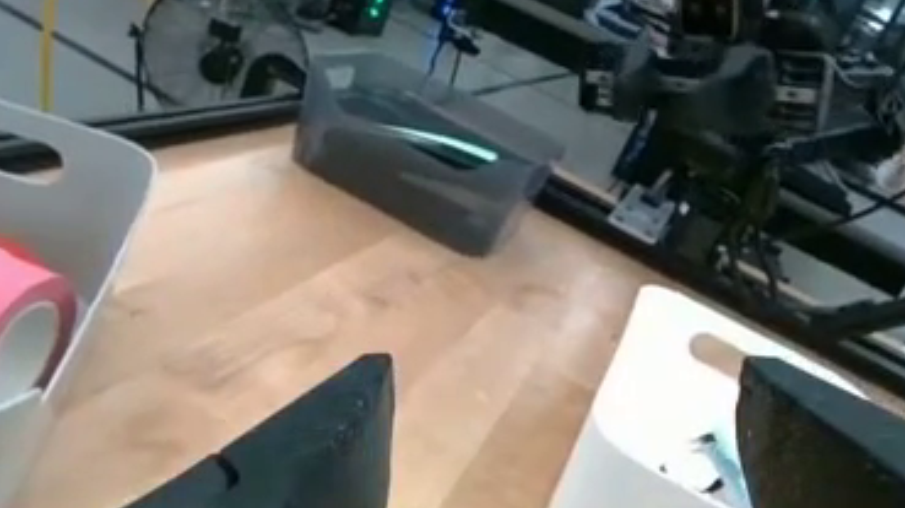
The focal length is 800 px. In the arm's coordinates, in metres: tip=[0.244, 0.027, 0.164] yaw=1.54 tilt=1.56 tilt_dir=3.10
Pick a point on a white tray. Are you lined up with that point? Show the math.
White tray: pixel (641, 467)
Spot straight below the gripper: below the image
Gap right in the image ≈ 0.090 m
Gap up in the image ≈ 0.144 m
Image right, in the arm's axes = (cos(yaw), sin(yaw)) = (cos(1.54), sin(1.54)) = (0.031, 1.000)
Image up, in the arm's axes = (-sin(yaw), cos(yaw)) = (-1.000, 0.031)
Move = gap right × image right + gap up × image up = 0.090 × (0.031, 1.000) + 0.144 × (-1.000, 0.031) = (-0.141, 0.094) m
New position = tip + move = (0.244, 0.027) + (-0.141, 0.094) = (0.103, 0.121) m
Distance to move = √((-0.141)² + 0.094²) = 0.169 m
Lined up (within 0.02 m)? 0.169 ≥ 0.02, so no
